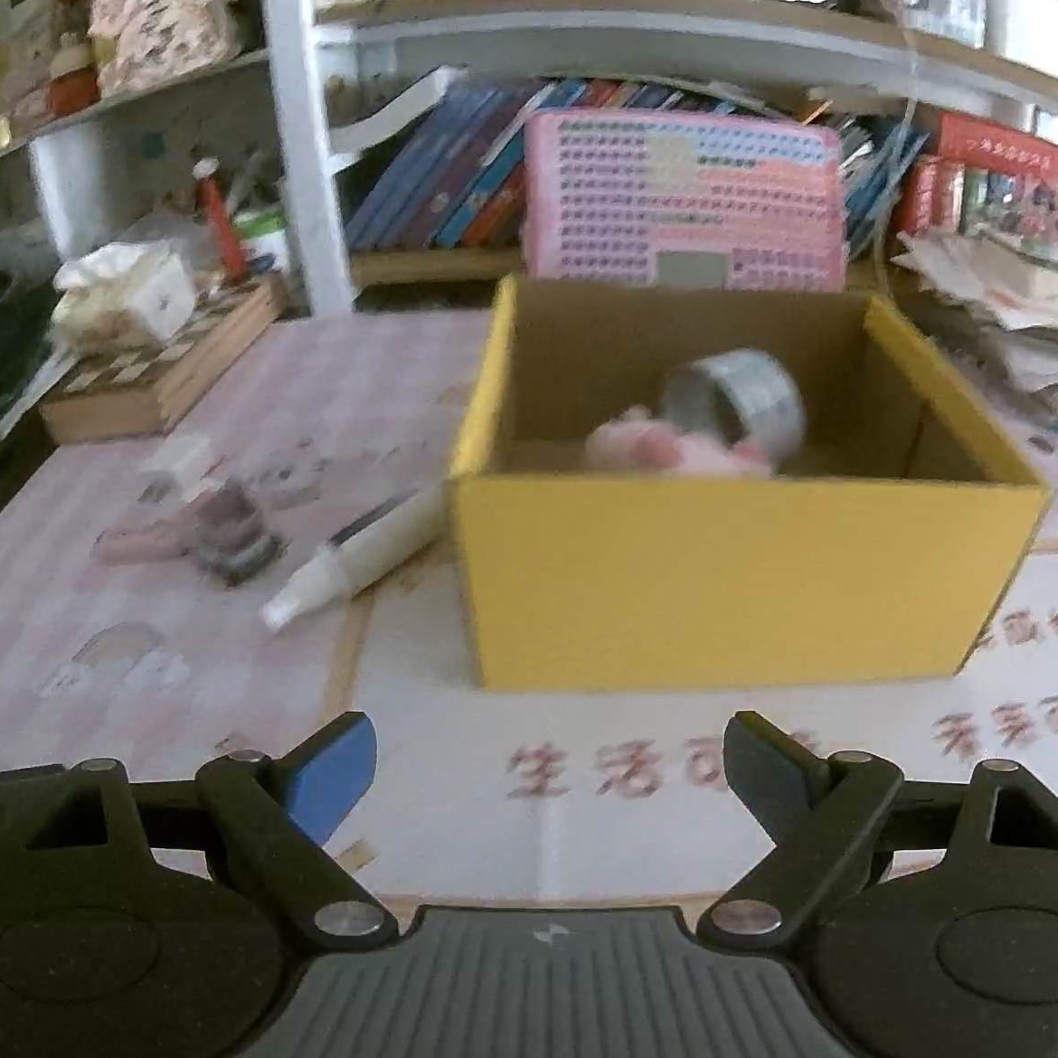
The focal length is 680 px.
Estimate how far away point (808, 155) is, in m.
0.555
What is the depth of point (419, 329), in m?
0.620
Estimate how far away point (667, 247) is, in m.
0.599
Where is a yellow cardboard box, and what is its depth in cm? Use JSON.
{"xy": [741, 575], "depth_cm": 25.0}
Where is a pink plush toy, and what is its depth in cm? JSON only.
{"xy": [678, 453], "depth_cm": 30.2}
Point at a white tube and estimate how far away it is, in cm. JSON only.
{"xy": [362, 562], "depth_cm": 34.1}
